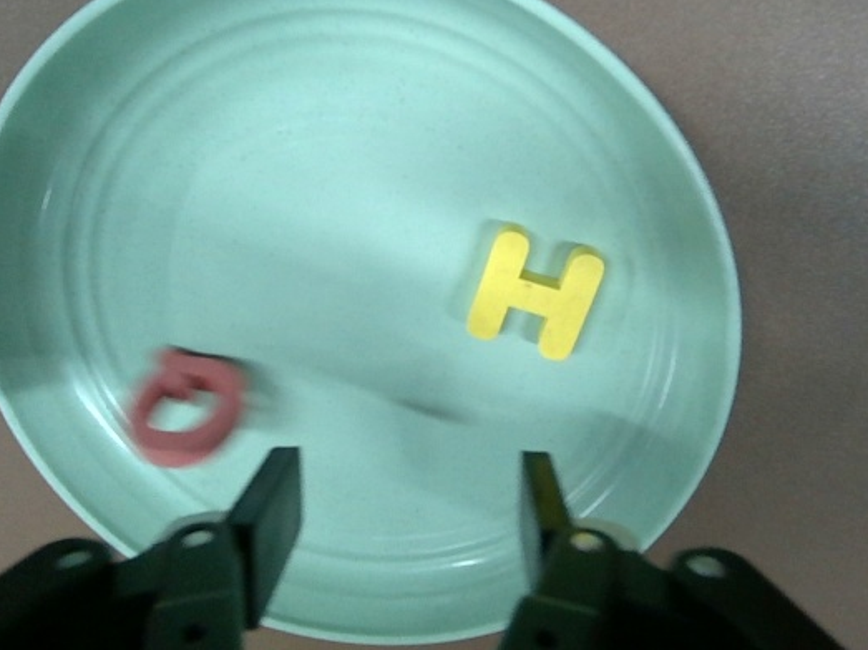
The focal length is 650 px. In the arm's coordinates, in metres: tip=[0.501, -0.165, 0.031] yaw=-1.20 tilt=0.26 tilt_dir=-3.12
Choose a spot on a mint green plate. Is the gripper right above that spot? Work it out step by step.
Mint green plate: pixel (266, 160)
Spot straight below the gripper: (426, 426)
Error right in the image: about -0.040 m
Error up in the image: about 0.082 m
Image right, in the arm's axes = (cos(yaw), sin(yaw)) = (cos(-1.20), sin(-1.20)) = (0.362, -0.932)
Image up, in the arm's axes = (-sin(yaw), cos(yaw)) = (0.932, 0.362)
Move = error right * image right + error up * image up = -0.040 * (0.362, -0.932) + 0.082 * (0.932, 0.362) = (0.062, 0.067) m
Target = tip + move = (0.501, -0.165) + (0.062, 0.067) = (0.563, -0.098) m
Length of the move = sqrt(0.062^2 + 0.067^2) = 0.091 m
Lined up (within 0.02 m)? 0.091 >= 0.02, so no
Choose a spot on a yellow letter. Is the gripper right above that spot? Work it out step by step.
Yellow letter: pixel (561, 300)
Spot straight below the gripper: (426, 426)
Error right in the image: about 0.038 m
Error up in the image: about 0.046 m
Image right, in the arm's axes = (cos(yaw), sin(yaw)) = (cos(-1.20), sin(-1.20)) = (0.362, -0.932)
Image up, in the arm's axes = (-sin(yaw), cos(yaw)) = (0.932, 0.362)
Move = error right * image right + error up * image up = 0.038 * (0.362, -0.932) + 0.046 * (0.932, 0.362) = (0.057, -0.019) m
Target = tip + move = (0.501, -0.165) + (0.057, -0.019) = (0.558, -0.184) m
Length of the move = sqrt(0.057^2 + (-0.019)^2) = 0.060 m
Lined up (within 0.02 m)? 0.060 >= 0.02, so no
